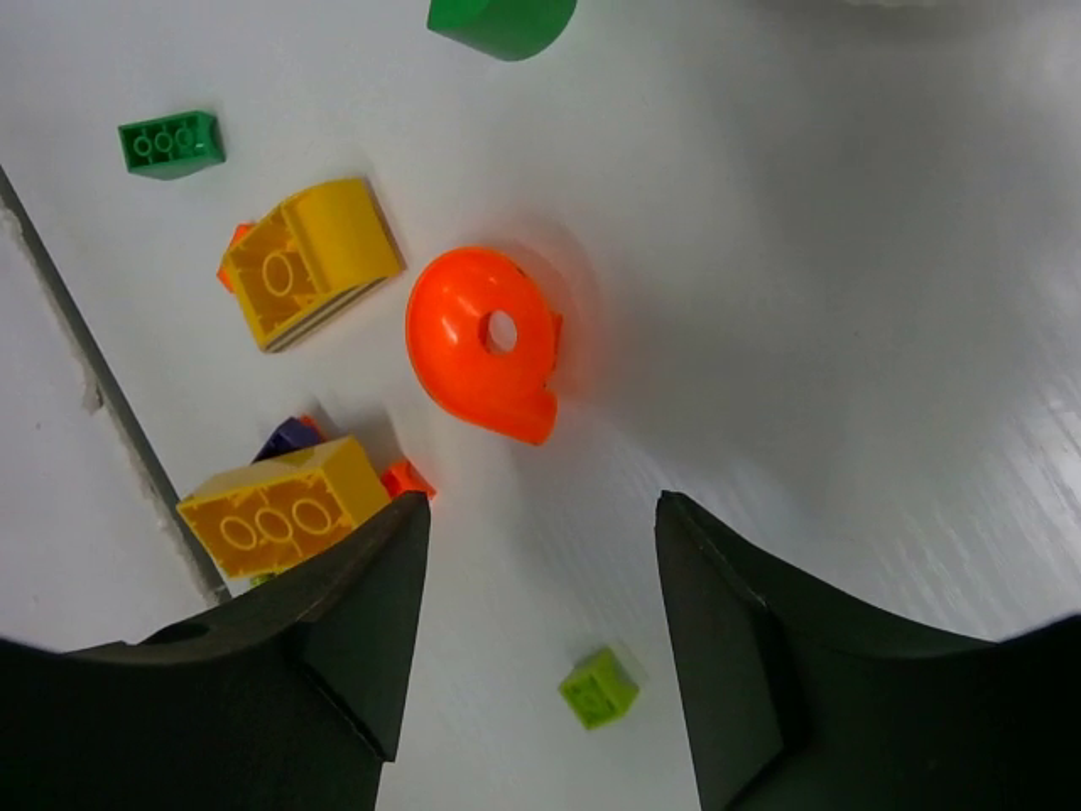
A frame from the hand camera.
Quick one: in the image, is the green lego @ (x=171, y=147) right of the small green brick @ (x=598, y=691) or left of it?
left

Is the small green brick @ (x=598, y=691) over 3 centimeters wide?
no

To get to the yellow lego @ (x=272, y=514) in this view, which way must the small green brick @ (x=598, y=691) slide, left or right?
left

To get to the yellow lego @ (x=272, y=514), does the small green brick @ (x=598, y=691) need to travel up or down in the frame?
up

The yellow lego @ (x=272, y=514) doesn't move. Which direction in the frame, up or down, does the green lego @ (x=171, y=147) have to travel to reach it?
down

